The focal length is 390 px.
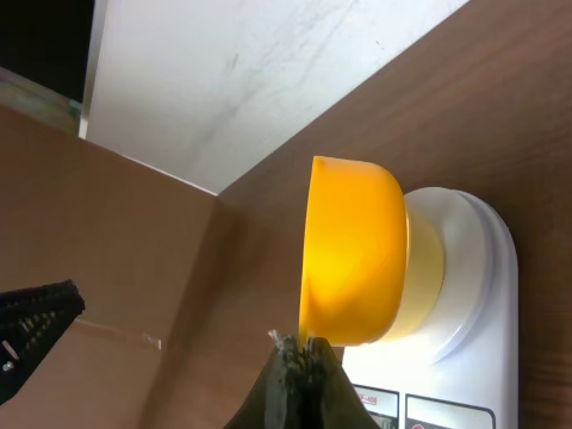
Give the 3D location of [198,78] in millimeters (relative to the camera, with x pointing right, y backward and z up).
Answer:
(-150, -675, 235)

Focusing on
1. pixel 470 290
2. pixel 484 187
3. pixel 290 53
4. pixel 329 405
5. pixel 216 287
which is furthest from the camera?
pixel 216 287

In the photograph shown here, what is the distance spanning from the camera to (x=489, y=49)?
365 mm

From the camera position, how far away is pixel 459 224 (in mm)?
263

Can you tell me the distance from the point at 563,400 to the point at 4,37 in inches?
44.39

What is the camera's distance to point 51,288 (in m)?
0.382

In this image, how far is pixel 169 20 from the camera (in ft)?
1.892

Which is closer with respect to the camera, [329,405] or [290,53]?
[329,405]

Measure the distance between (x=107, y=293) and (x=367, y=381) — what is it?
2.550 feet

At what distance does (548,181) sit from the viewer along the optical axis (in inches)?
10.16

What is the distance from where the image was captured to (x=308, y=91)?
63.4 centimetres

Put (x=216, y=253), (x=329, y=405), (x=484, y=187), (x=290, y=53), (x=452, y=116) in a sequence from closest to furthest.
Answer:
(x=329, y=405), (x=484, y=187), (x=452, y=116), (x=290, y=53), (x=216, y=253)

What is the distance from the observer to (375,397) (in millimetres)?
290

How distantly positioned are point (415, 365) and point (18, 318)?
0.287m

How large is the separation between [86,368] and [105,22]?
696 millimetres

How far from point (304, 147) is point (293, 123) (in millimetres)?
62

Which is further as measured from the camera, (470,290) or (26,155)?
(26,155)

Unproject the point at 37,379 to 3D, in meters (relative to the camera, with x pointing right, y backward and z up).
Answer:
(-0.506, -0.816, -0.338)

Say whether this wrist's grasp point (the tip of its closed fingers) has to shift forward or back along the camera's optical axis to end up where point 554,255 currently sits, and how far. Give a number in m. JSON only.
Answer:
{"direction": "forward", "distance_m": 0.141}

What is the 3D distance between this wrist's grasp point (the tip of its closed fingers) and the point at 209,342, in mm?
658

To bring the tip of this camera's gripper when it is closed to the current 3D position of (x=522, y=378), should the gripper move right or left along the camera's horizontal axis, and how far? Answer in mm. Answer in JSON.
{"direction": "right", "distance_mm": 137}

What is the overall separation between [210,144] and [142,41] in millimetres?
276

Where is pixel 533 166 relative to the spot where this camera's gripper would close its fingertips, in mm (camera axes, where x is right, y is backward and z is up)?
(177, -178, 70)

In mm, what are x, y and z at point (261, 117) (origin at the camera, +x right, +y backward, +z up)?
(-45, -731, 182)

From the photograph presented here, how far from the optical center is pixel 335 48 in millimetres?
541

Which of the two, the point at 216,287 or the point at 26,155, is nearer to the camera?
the point at 216,287

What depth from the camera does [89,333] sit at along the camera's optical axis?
87.9 cm
